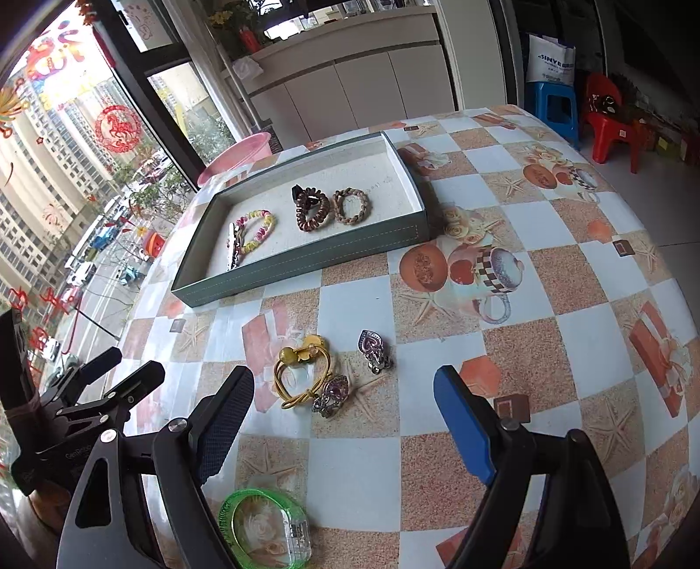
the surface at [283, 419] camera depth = 0.186 m
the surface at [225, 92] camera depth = 1.074 m
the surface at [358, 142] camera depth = 0.344 m
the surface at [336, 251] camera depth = 0.239 m
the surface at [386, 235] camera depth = 0.227 m
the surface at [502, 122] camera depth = 0.322 m
